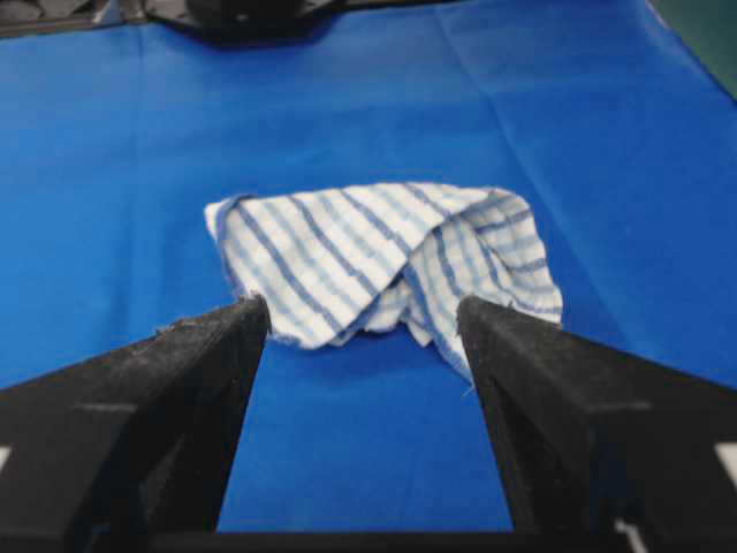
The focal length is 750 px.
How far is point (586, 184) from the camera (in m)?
0.513
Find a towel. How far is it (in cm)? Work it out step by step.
Location: (343, 262)
Edge pixels: (224, 264), (559, 290)
Span in the image = sqrt((559 - 224)**2 + (290 - 264)**2) = 336 px
Real span ~ 17.9 cm
Depth = focal length * real span / span in the image = 750 * 17.9 / 336 = 40.0 cm
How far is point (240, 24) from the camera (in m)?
0.706
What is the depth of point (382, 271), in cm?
37.4
